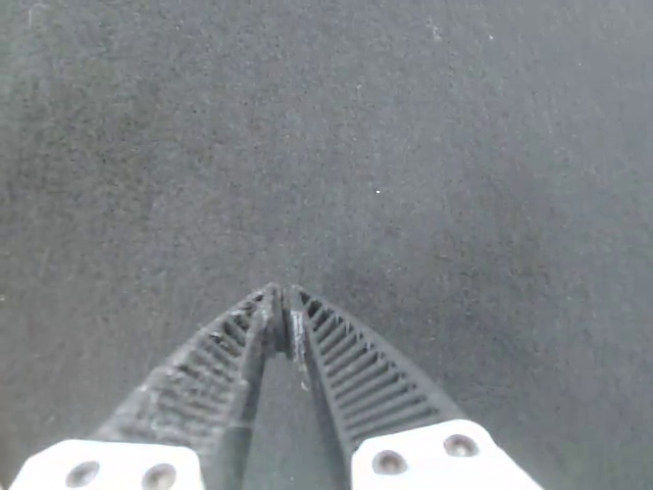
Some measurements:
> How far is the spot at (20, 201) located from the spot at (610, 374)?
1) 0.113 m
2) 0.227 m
2
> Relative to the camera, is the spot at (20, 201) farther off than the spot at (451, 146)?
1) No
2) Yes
1
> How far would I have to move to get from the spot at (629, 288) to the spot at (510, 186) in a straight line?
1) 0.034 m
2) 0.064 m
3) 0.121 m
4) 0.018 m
2
